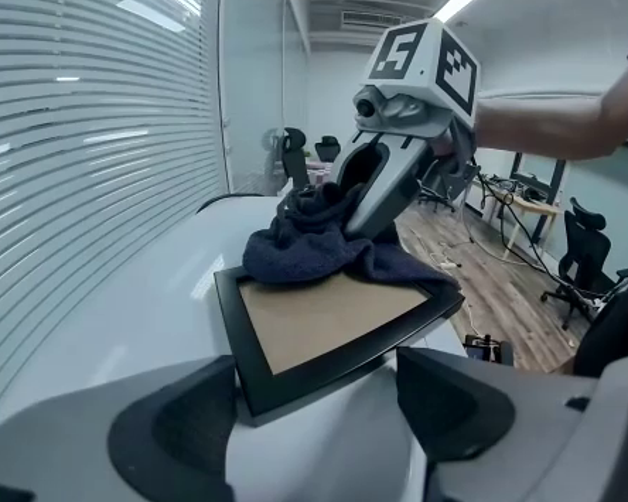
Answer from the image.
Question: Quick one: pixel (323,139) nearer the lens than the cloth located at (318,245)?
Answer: No

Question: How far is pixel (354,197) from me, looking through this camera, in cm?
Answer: 16.1 centimetres

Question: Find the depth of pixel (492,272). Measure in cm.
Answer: 172.8 centimetres

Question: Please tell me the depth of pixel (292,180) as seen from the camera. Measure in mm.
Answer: 1481 millimetres

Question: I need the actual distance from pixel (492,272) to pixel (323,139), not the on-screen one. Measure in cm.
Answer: 262.5 centimetres

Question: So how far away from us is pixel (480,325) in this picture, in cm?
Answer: 121.4 centimetres

